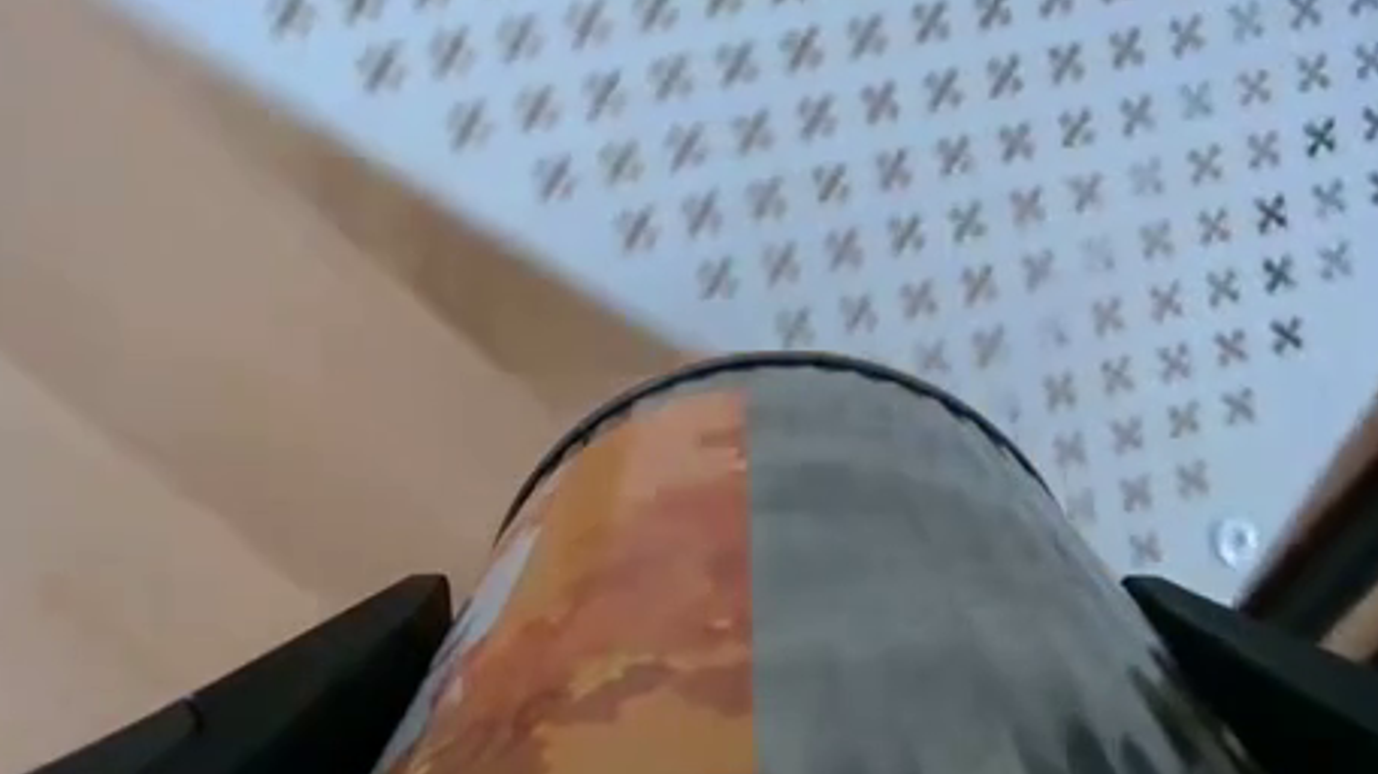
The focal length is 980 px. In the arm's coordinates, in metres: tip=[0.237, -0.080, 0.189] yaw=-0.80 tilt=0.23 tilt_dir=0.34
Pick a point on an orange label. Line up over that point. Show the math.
Orange label: pixel (587, 690)
Spot straight below the gripper: (794, 620)
Gap right in the picture ≈ -0.021 m
Gap up in the picture ≈ 0.010 m (measured in the arm's xy plane; from this camera angle, the point appears below the landing spot)
Picture right, in the arm's axes = (cos(yaw), sin(yaw)) = (cos(-0.80), sin(-0.80)) = (0.697, -0.717)
Picture up, in the arm's axes = (-sin(yaw), cos(yaw)) = (0.717, 0.697)
Move = gap right · picture right + gap up · picture up = -0.021 · (0.697, -0.717) + 0.010 · (0.717, 0.697) = (-0.007, 0.022) m
Goal = tip + move = (0.237, -0.080) + (-0.007, 0.022) = (0.230, -0.058) m
Distance to move = √((-0.007)² + 0.022²) = 0.023 m
Lined up before the move (within 0.02 m)? 0.023 ≥ 0.02, so no
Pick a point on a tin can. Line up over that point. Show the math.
Tin can: pixel (808, 760)
Spot straight below the gripper: (794, 620)
Gap right in the picture ≈ -0.009 m
Gap up in the picture ≈ 0.009 m (measured in the arm's xy plane; from this camera angle, the point appears below the landing spot)
Picture right, in the arm's axes = (cos(yaw), sin(yaw)) = (cos(-0.80), sin(-0.80)) = (0.697, -0.717)
Picture up, in the arm's axes = (-sin(yaw), cos(yaw)) = (0.717, 0.697)
Move = gap right · picture right + gap up · picture up = -0.009 · (0.697, -0.717) + 0.009 · (0.717, 0.697) = (0.000, 0.013) m
Goal = tip + move = (0.237, -0.080) + (0.000, 0.013) = (0.237, -0.067) m
Distance to move = √(0.000² + 0.013²) = 0.013 m
Lined up before the move (within 0.02 m)? 0.013 < 0.02, so yes
